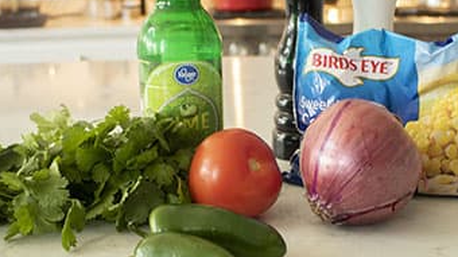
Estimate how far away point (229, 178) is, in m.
0.630
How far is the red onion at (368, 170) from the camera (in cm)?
61.2
